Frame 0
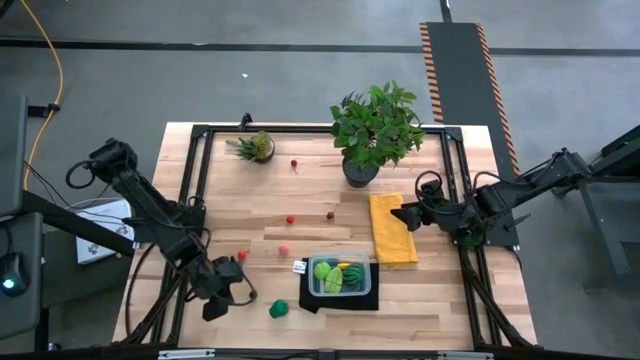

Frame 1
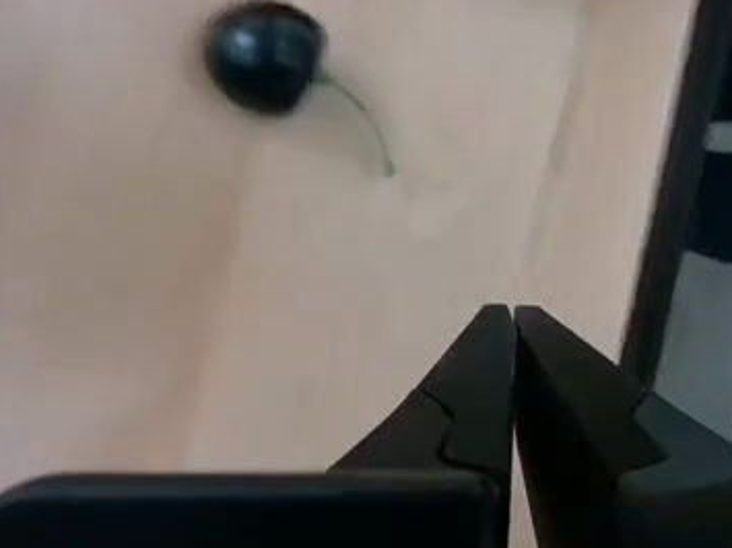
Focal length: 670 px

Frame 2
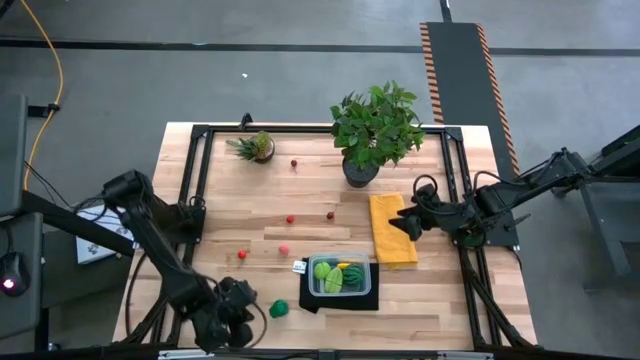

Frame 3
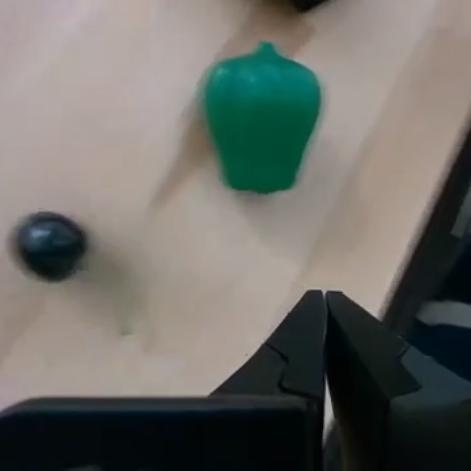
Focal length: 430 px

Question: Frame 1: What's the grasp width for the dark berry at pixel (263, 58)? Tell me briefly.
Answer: Around 2.3 cm, I'd say.

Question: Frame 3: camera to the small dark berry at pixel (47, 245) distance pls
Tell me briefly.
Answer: About 14.3 cm.

